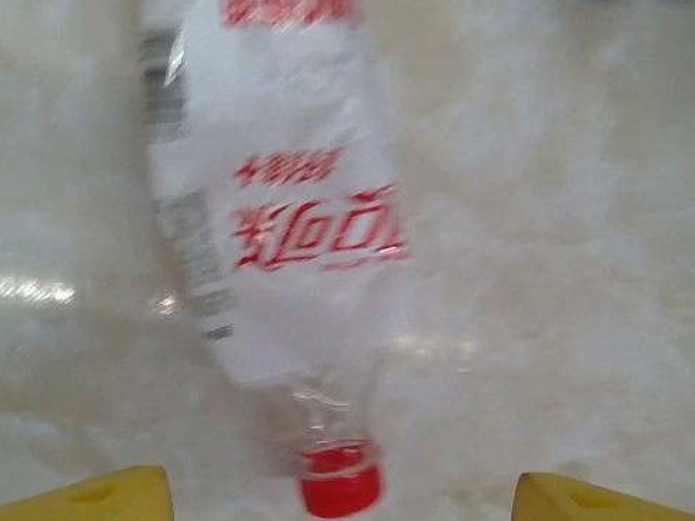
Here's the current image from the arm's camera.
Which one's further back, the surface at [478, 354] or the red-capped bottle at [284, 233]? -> The surface at [478, 354].
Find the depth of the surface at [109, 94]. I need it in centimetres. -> Around 18 centimetres.
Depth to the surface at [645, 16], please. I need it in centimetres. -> Depth: 27 centimetres.
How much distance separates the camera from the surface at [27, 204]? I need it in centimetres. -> Approximately 17 centimetres.
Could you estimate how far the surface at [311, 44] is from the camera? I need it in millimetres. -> About 165 millimetres from the camera.
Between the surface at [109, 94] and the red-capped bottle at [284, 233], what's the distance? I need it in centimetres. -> They're about 7 centimetres apart.
